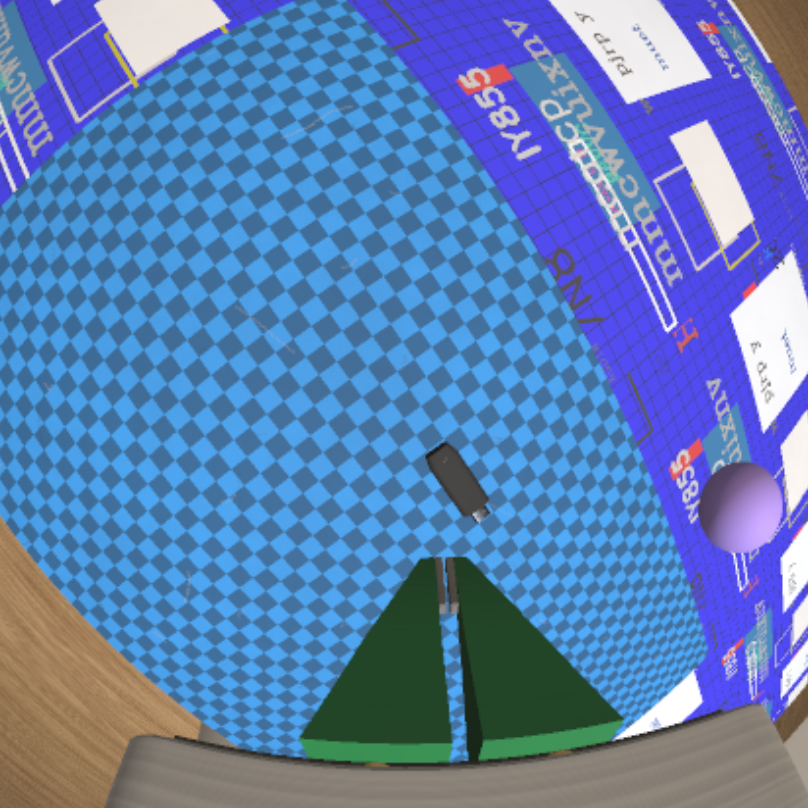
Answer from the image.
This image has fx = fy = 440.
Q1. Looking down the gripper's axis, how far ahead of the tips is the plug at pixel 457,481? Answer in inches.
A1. Approx. 2.2 in.

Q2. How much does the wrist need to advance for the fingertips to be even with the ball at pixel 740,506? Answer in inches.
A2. Approx. 2.0 in.

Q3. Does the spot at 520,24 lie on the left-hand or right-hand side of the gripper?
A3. Right.

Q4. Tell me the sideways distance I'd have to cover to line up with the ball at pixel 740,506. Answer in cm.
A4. Right by 17.3 cm.

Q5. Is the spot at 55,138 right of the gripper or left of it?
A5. Left.

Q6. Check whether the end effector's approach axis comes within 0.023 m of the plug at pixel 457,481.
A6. Yes.

